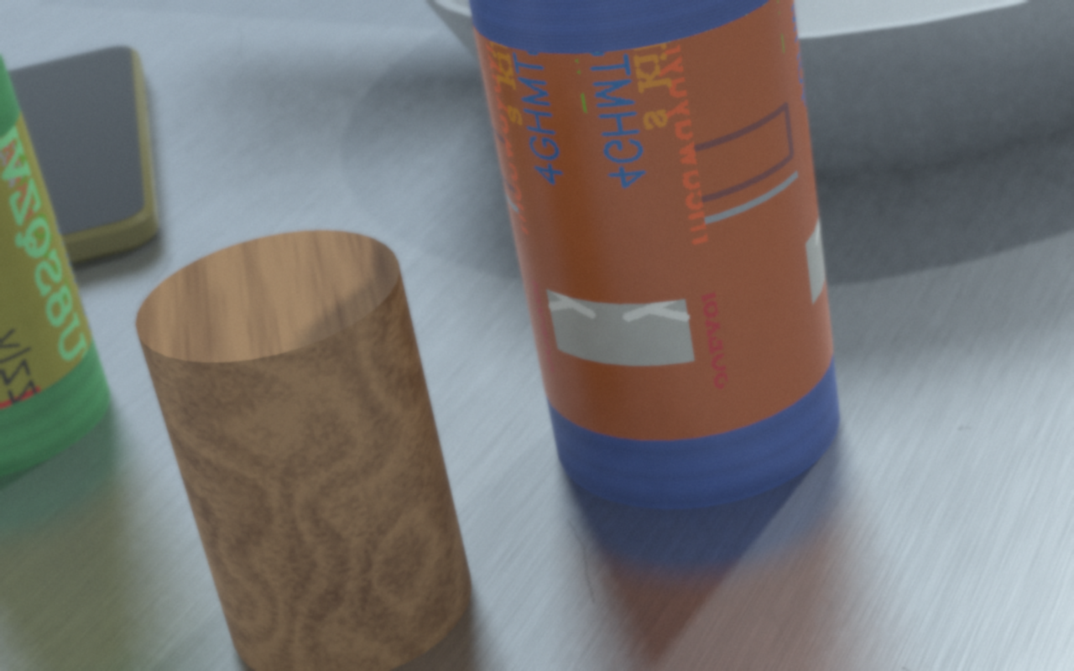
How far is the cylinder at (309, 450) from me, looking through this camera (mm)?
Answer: It's 309 mm away.
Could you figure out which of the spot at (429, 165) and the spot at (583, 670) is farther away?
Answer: Probably the spot at (429, 165).
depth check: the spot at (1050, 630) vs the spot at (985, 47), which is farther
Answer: The spot at (985, 47) is more distant.
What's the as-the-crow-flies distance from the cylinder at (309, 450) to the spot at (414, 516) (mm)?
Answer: Just about 25 mm.
